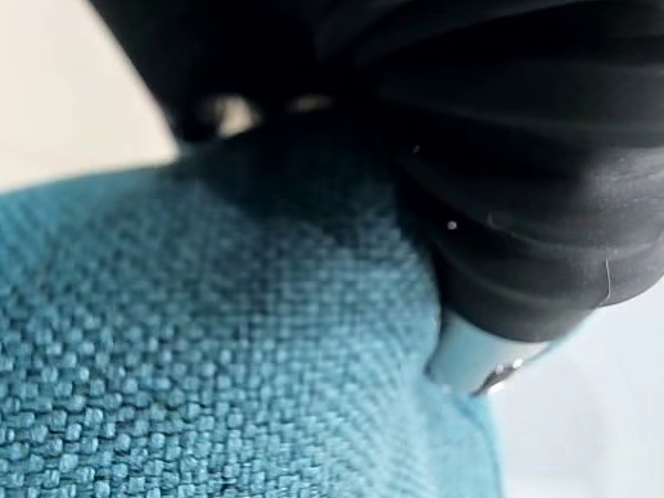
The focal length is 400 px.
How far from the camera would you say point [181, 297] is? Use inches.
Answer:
2.4 inches
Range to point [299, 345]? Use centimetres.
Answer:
6.2 centimetres
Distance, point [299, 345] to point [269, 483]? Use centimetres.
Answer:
2.2 centimetres
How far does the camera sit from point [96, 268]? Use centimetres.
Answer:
6.1 centimetres
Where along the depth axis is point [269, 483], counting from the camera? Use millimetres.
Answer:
59 millimetres
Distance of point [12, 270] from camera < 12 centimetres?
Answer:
Yes
